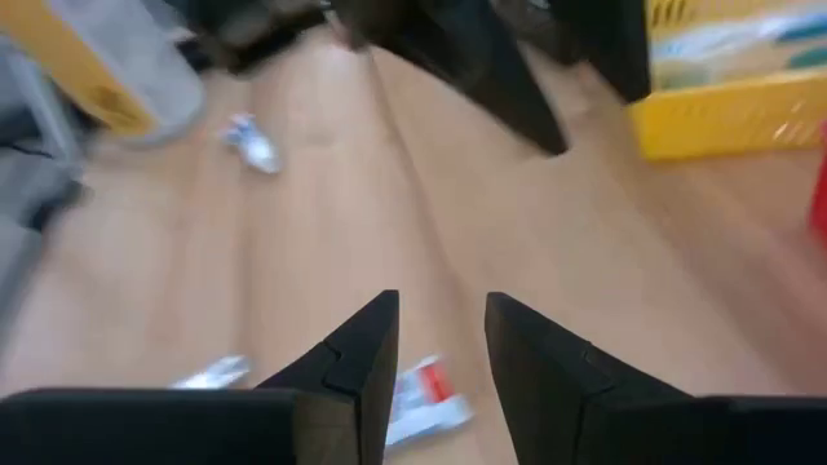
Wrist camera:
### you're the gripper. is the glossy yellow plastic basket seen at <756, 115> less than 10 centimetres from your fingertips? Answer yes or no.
no

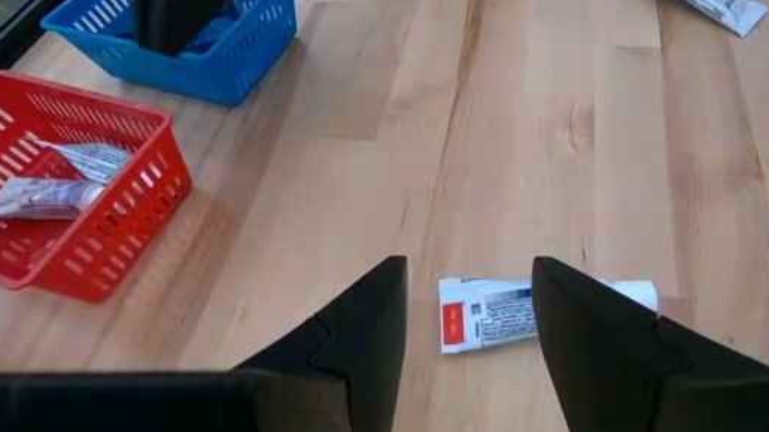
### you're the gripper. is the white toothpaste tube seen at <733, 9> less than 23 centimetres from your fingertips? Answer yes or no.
no

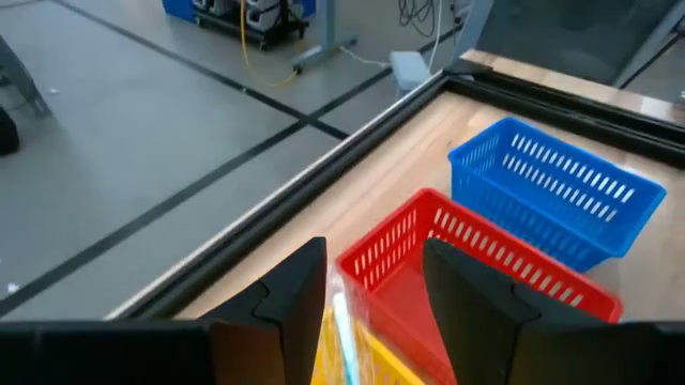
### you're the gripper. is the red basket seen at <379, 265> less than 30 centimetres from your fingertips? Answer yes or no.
yes

